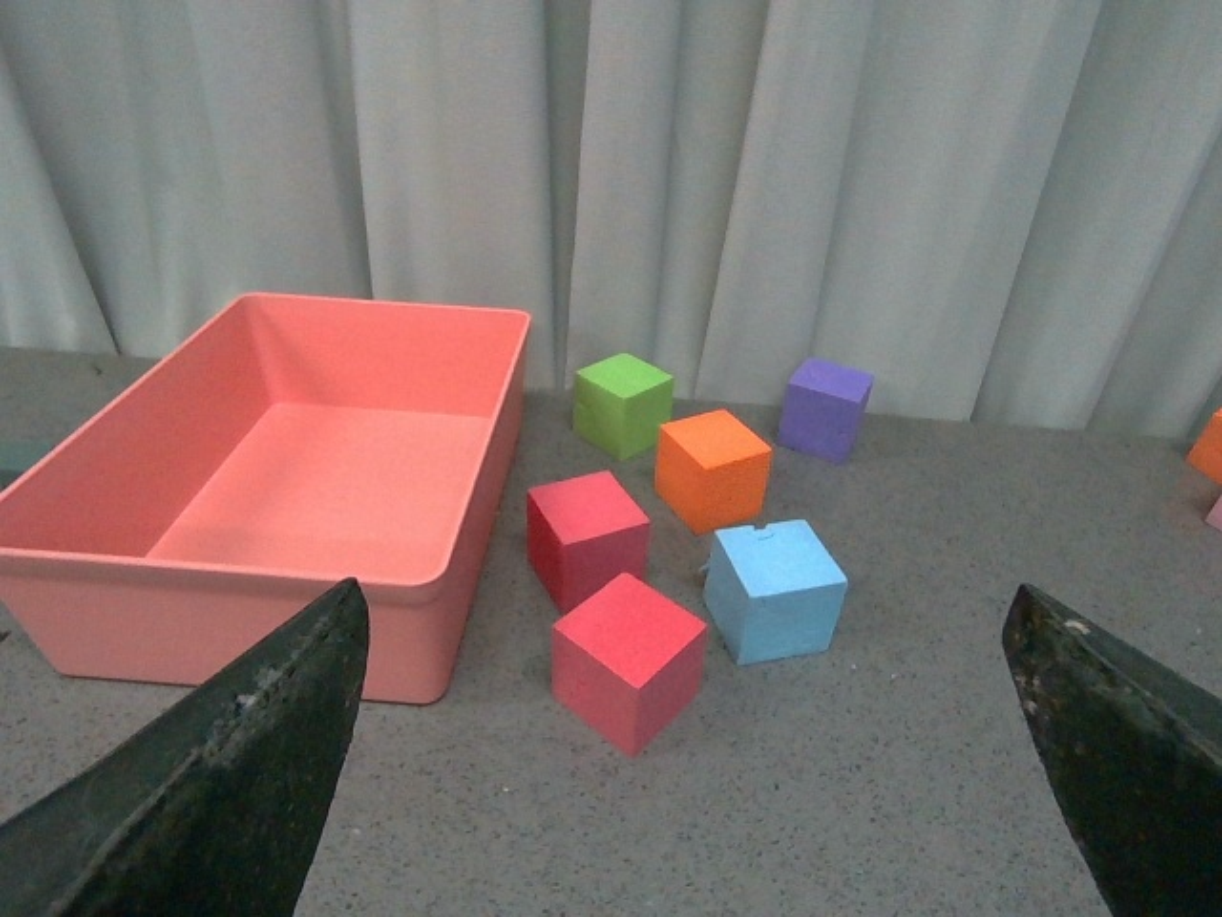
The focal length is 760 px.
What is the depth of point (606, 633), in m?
0.396
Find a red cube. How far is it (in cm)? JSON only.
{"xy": [625, 648], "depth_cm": 38.8}
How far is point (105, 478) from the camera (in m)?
0.464
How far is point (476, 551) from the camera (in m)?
0.466
